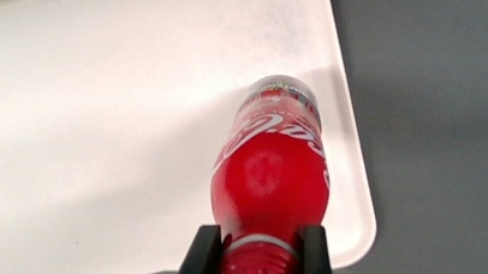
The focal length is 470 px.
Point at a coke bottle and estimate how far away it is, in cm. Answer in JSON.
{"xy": [269, 171], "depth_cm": 17.3}
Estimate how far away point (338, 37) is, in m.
0.347
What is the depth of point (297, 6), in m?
0.340
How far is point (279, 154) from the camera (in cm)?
18.0
